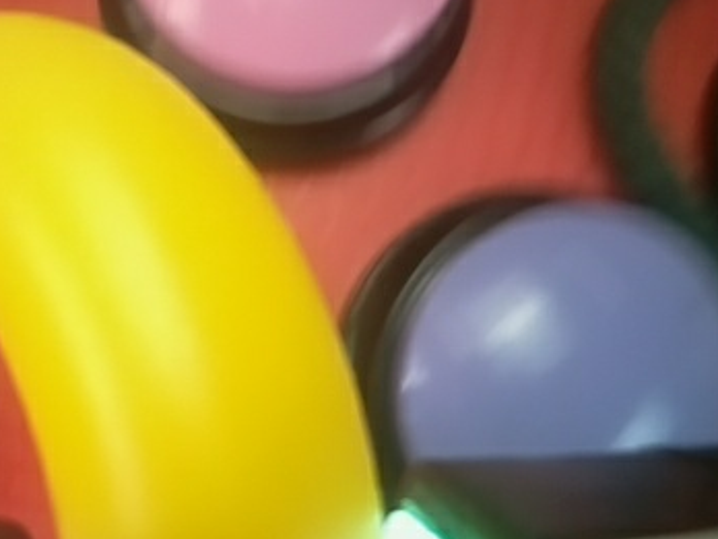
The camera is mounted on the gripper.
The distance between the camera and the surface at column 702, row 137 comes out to 0.198 meters.
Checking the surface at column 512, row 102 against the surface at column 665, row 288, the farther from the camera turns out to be the surface at column 512, row 102.
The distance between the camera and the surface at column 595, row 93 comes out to 0.192 meters.
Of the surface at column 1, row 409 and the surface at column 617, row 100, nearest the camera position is the surface at column 1, row 409.
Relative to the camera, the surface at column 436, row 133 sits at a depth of 0.187 meters.
